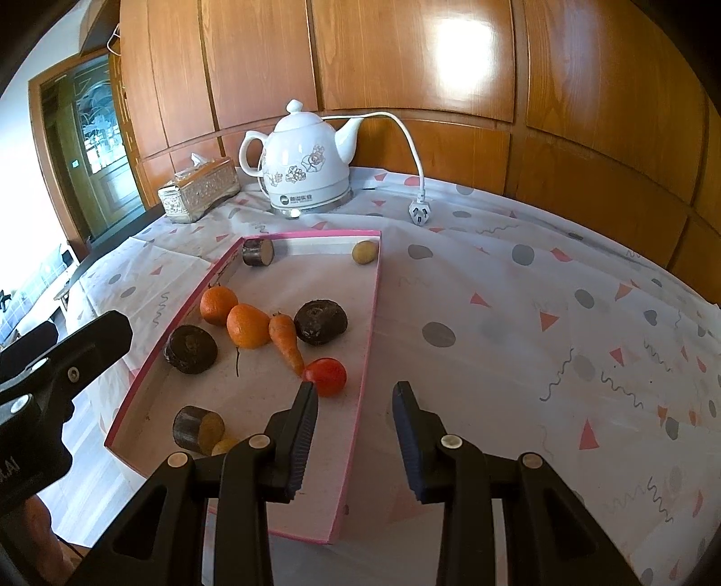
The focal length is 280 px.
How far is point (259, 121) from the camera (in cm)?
53.9
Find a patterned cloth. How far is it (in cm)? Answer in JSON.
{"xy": [544, 338], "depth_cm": 22.3}
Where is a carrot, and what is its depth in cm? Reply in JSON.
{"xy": [281, 328], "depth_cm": 21.1}
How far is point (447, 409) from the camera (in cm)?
18.1
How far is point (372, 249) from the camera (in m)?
0.298
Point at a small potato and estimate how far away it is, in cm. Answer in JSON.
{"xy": [366, 249], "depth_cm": 29.7}
